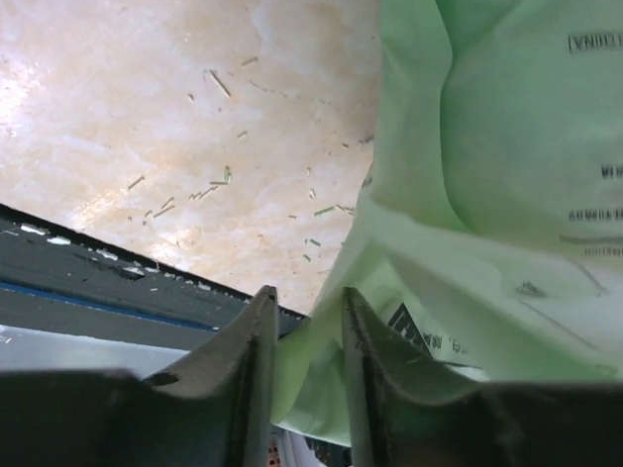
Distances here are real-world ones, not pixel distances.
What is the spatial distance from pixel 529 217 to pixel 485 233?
15 mm

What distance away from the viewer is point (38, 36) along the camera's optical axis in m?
0.140

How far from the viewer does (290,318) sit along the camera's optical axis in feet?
1.547

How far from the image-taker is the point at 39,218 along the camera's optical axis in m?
0.224

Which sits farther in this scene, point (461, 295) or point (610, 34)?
point (461, 295)

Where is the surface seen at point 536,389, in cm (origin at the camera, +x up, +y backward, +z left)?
(-1.2, -3.3, -1.7)

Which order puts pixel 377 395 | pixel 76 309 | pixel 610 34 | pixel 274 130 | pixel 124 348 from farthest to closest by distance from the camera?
pixel 124 348, pixel 76 309, pixel 274 130, pixel 610 34, pixel 377 395

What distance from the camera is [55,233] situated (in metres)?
0.238

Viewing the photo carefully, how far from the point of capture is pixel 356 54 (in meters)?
0.180

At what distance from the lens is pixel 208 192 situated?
0.783ft

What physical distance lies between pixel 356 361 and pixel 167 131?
144 millimetres

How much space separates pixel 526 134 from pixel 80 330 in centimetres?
35.6

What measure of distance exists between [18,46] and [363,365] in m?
0.153

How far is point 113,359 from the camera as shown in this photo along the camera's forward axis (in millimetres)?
433

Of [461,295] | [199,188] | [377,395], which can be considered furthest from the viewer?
[199,188]

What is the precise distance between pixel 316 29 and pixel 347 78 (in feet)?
0.101

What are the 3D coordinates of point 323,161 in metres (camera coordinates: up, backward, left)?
(0.040, -0.240, -0.007)

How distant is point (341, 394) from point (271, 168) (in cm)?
13.4

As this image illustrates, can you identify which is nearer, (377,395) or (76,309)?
(377,395)

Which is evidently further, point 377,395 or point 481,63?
point 481,63

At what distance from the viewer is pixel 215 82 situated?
175 millimetres

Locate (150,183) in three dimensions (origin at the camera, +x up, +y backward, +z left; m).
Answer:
(0.026, -0.221, 0.084)

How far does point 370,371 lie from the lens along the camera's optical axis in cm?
7.4
